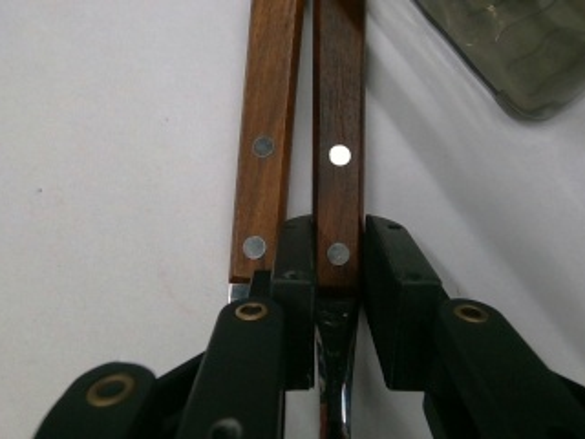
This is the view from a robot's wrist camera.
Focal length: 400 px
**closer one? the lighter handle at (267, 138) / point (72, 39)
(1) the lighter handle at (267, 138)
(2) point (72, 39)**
(1) the lighter handle at (267, 138)

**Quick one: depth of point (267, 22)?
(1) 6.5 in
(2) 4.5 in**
(2) 4.5 in

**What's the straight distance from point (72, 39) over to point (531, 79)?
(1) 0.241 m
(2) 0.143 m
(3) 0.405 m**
(2) 0.143 m

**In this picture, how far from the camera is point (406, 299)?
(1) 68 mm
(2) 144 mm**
(1) 68 mm

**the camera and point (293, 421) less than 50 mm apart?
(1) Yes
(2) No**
(2) No

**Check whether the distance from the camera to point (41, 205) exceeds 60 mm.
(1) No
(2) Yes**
(2) Yes

